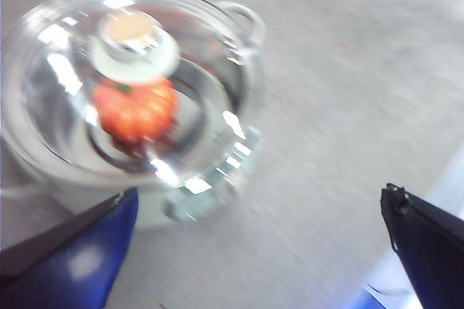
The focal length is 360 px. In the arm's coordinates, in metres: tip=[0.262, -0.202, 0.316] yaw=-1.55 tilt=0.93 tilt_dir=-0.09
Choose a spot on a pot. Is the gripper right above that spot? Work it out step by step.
Pot: at (200, 196)
Spot straight below the gripper: (220, 300)
Offset right in the image ≈ -0.028 m
Offset up in the image ≈ 0.079 m
Image right, in the arm's axes = (cos(yaw), sin(yaw)) = (cos(-1.55), sin(-1.55)) = (0.021, -1.000)
Image up, in the arm's axes = (-sin(yaw), cos(yaw)) = (1.000, 0.021)
Move = offset right × image right + offset up × image up = -0.028 × (0.021, -1.000) + 0.079 × (1.000, 0.021) = (0.078, 0.030) m
Goal = tip + move = (0.262, -0.202) + (0.078, 0.030) = (0.340, -0.172) m
Distance to move = √(0.078² + 0.030²) = 0.084 m
Lined up (within 0.02 m)? 0.084 ≥ 0.02, so no
